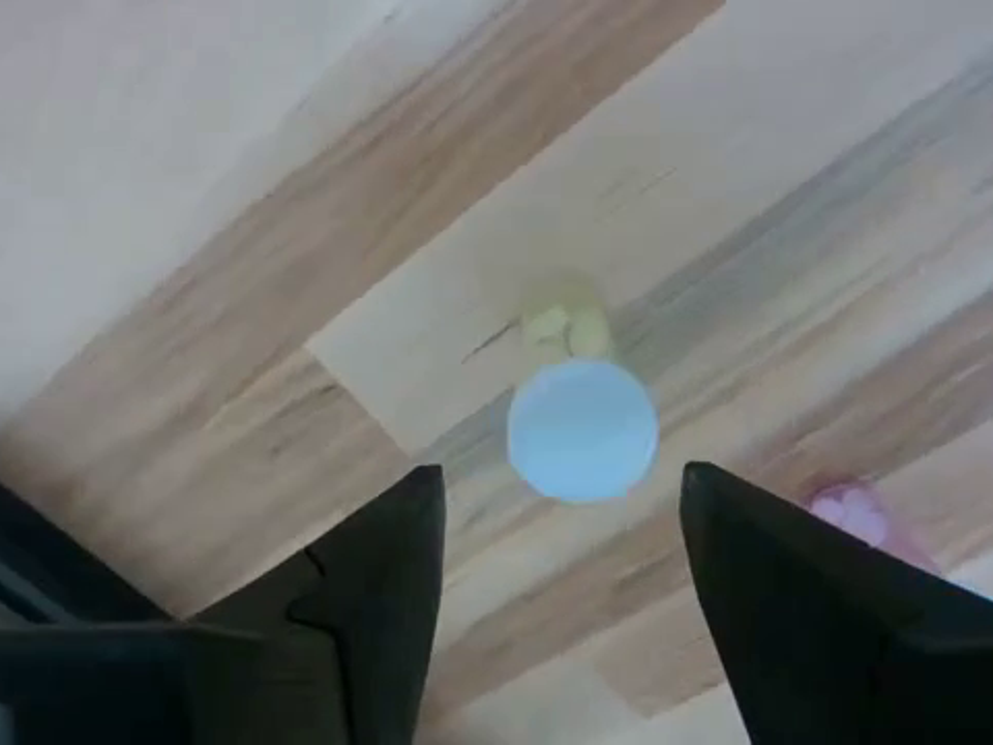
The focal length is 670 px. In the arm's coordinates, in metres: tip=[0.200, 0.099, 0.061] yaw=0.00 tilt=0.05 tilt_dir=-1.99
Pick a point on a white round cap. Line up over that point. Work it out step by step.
White round cap: pixel (603, 416)
Where the gripper would land: (558, 457)
Gap right in the image ~ 0.008 m
Gap up in the image ~ 0.008 m
Image right, in the arm's axes = (cos(yaw), sin(yaw)) = (cos(0.00), sin(0.00)) = (1.000, 0.000)
Image up, in the arm's axes = (-sin(yaw), cos(yaw)) = (0.000, 1.000)
Move = gap right * image right + gap up * image up = 0.008 * (1.000, 0.000) + 0.008 * (0.000, 1.000) = (0.008, 0.008) m
Target = tip + move = (0.200, 0.099) + (0.008, 0.008) = (0.208, 0.107) m
Length of the move = sqrt(0.008**2 + 0.008**2) = 0.011 m
Already lined up (within 0.02 m)? 0.011 < 0.02, so yes
